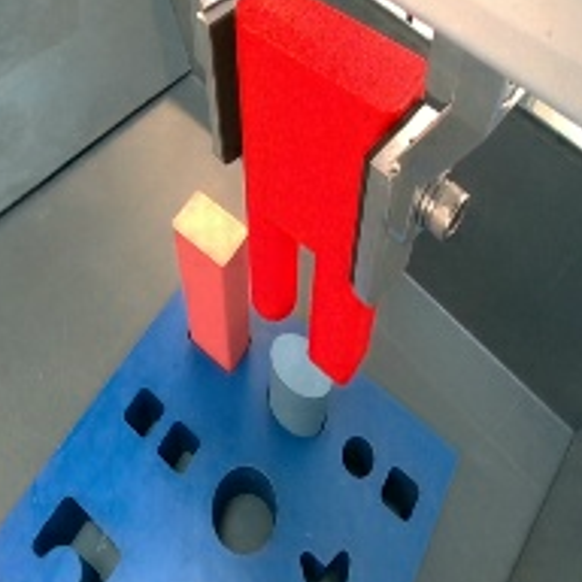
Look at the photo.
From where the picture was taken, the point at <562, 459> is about 0.391 m away.
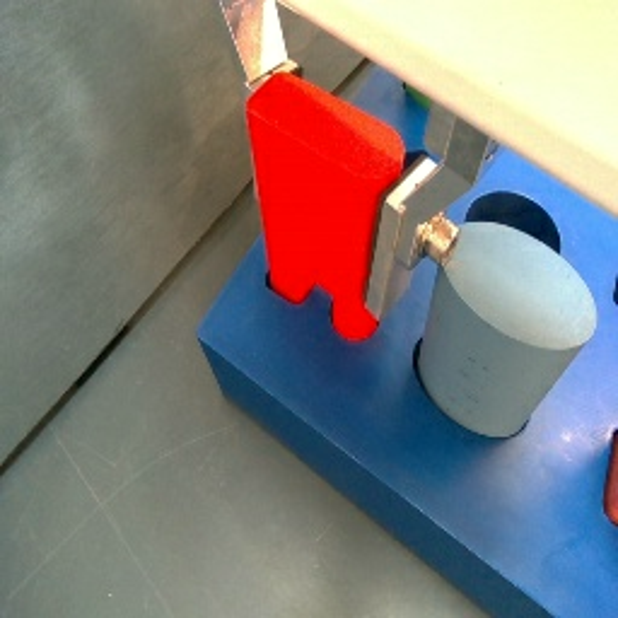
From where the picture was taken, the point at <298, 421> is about 0.155 m away.
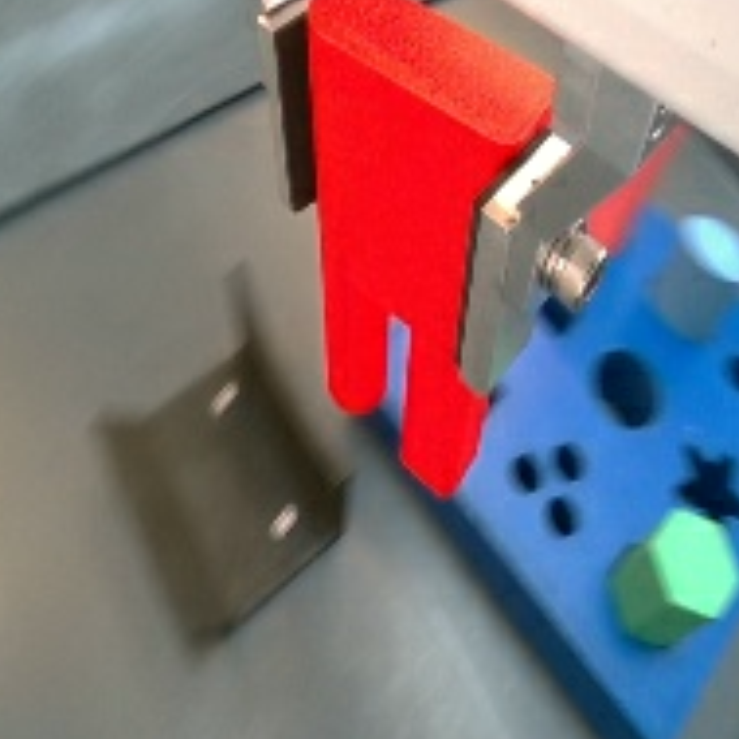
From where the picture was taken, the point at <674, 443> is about 0.369 m away.
